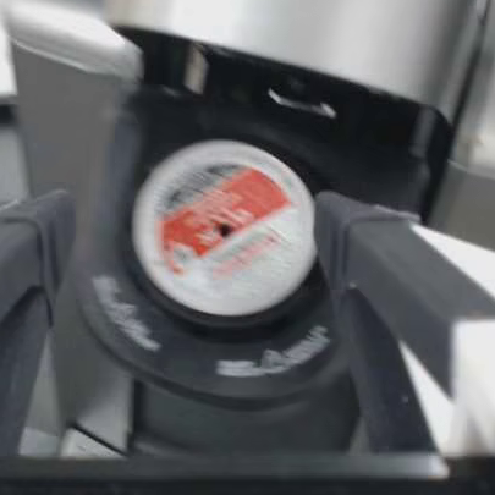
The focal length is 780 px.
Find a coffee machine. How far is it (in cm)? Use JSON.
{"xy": [224, 66], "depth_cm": 23.6}
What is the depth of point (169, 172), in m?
0.23
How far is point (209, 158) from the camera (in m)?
0.23
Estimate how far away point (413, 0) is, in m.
0.19
